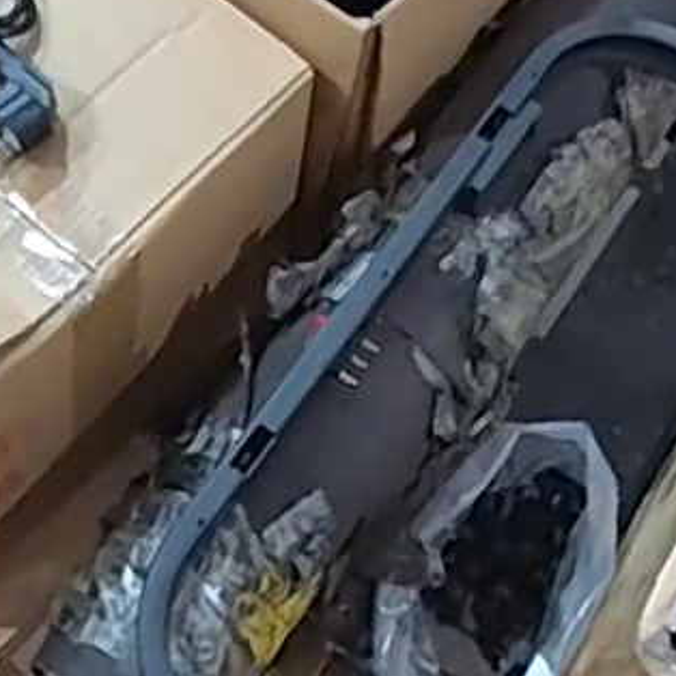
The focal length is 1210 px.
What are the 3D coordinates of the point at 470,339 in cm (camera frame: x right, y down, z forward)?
(7.4, 0.0, 68.6)

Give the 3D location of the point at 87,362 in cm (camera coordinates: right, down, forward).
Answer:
(-13.4, 1.3, 64.7)

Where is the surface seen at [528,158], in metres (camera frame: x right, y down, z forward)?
(0.113, -0.107, 0.717)

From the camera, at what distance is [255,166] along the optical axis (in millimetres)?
675

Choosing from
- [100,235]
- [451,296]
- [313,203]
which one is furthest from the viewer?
[313,203]

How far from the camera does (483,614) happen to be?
812 mm

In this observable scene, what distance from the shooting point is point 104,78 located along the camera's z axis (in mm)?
644

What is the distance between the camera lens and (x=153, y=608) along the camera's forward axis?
0.573m

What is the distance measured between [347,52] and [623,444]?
1.224 feet

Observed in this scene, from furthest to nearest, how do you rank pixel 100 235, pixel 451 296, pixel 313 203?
1. pixel 313 203
2. pixel 451 296
3. pixel 100 235

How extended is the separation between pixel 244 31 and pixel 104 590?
30.5 centimetres

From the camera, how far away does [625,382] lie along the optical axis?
895 mm

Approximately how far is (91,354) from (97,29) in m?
0.181

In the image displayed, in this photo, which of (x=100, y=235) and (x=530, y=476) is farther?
(x=530, y=476)

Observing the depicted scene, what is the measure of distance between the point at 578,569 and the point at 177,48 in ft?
1.265

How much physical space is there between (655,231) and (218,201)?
0.417 metres

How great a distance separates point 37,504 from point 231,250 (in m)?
0.201

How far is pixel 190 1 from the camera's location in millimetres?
667

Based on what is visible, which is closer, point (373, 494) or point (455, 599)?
point (373, 494)

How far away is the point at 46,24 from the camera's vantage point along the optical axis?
25.88 inches

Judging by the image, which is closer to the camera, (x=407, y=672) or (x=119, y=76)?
(x=119, y=76)

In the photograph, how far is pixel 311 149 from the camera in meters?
0.727

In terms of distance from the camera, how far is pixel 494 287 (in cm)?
69.4
